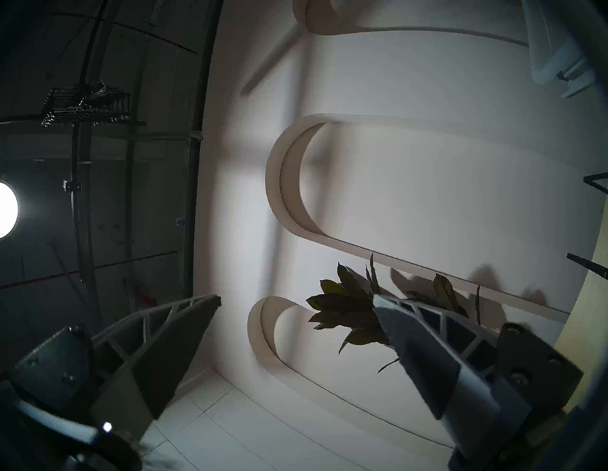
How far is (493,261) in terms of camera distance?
1.14m

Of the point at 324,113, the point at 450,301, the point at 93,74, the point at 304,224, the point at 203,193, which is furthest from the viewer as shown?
the point at 93,74

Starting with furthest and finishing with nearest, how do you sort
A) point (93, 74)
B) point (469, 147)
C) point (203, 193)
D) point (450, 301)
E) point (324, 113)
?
1. point (93, 74)
2. point (203, 193)
3. point (324, 113)
4. point (469, 147)
5. point (450, 301)

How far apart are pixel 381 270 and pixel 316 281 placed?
447 millimetres

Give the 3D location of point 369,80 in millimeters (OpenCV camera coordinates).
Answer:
(393, -855, 1194)

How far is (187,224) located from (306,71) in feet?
5.54

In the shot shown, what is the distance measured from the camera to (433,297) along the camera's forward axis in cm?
115.2

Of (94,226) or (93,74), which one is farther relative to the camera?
(94,226)

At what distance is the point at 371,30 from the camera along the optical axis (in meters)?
1.29

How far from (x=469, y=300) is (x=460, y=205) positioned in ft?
1.71

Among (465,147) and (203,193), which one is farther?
(203,193)

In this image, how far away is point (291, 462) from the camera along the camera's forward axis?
152.5 centimetres

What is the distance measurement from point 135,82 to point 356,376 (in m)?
4.45

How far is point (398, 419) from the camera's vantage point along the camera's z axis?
152.6cm

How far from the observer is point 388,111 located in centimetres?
117.2

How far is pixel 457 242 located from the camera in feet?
4.06

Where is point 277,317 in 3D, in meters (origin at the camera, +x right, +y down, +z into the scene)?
(-0.196, 0.752, 2.043)

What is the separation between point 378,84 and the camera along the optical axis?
1173 millimetres

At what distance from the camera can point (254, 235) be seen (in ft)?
5.85

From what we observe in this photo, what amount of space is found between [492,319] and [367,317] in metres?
0.65

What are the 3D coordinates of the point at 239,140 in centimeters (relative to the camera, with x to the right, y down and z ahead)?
(-45.7, -72.7, 174.8)

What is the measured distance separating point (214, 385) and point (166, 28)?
4.76 metres
